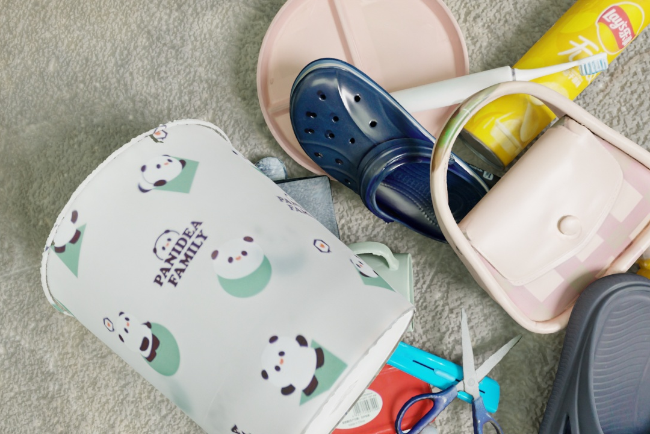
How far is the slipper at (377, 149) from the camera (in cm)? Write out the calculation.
Edges: (296, 77), (459, 222)
Actual size across the view ≈ 21.8 cm
Apparent size = √((459 - 296)² + (222 - 77)²) = 218 px
Focal length ≈ 550 px
Distance from the camera = focal length × actual size / apparent size = 550 × 21.8 / 218 = 55.0 cm
